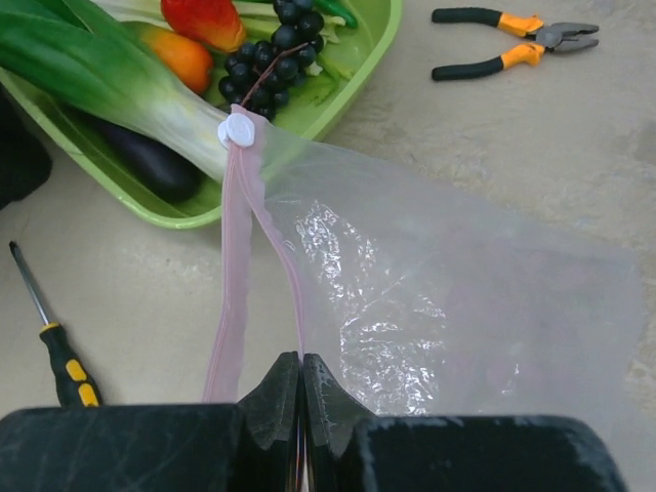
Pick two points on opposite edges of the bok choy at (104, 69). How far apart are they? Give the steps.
True span ~ 7.2 cm
Edges: (81, 110), (127, 29)
Apparent span = sqrt((127 - 81)**2 + (110 - 29)**2) = 93 px
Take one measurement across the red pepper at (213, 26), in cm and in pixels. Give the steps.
True span ~ 6.1 cm
Edges: (170, 26), (242, 26)
Apparent span = 242 - 170 = 72 px
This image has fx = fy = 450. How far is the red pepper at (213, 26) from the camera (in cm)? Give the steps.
Depth = focal length * true span / apparent span = 450 * 6.1 / 72 = 38.1 cm
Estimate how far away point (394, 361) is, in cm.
36.1
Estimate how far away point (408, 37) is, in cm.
41.6
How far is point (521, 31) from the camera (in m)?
0.391
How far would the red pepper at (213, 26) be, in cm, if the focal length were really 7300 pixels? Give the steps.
Depth = focal length * true span / apparent span = 7300 * 6.1 / 72 = 618.5 cm
